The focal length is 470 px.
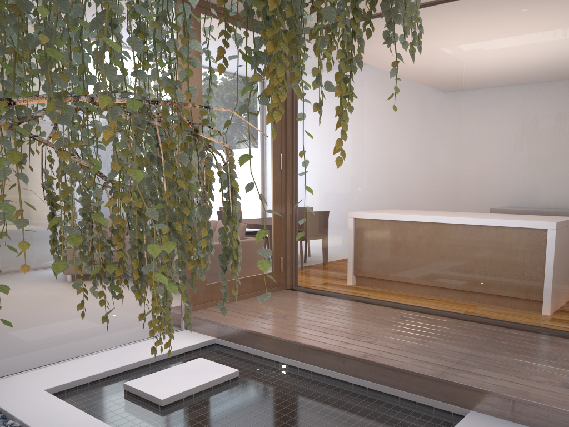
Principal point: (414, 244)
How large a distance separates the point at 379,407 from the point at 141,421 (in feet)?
4.04

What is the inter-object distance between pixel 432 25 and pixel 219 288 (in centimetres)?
277

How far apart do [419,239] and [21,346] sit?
273 cm

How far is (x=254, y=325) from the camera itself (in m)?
3.46

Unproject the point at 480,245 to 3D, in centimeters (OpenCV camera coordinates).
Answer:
(50, 0, 360)

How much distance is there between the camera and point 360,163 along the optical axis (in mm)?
4134

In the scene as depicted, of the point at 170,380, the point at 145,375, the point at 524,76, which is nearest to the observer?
the point at 170,380

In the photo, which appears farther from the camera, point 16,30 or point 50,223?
point 50,223

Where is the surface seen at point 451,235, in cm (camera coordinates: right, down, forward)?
(28, -8, 372)

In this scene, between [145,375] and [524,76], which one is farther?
[524,76]

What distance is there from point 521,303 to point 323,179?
2.17 meters

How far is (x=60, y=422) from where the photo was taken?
2300 millimetres

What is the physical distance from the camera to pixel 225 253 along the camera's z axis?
1.24 metres

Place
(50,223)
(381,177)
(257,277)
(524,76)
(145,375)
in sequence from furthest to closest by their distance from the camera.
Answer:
1. (257,277)
2. (381,177)
3. (524,76)
4. (145,375)
5. (50,223)

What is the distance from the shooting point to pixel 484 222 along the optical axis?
3.56m

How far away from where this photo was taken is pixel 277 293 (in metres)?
4.48

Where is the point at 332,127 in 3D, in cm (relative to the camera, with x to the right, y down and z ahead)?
(-78, -107, 426)

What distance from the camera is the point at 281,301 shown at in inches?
165

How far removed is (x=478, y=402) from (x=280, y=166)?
10.0 ft

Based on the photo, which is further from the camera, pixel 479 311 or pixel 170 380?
pixel 479 311

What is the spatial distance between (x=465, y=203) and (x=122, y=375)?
8.55 feet

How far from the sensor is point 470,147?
3569 millimetres

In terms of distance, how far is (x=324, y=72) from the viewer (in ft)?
14.0
